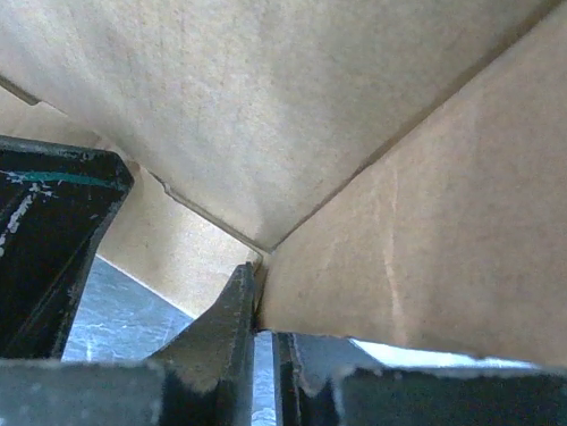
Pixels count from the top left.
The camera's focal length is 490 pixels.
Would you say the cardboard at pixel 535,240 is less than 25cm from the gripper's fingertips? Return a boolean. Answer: True
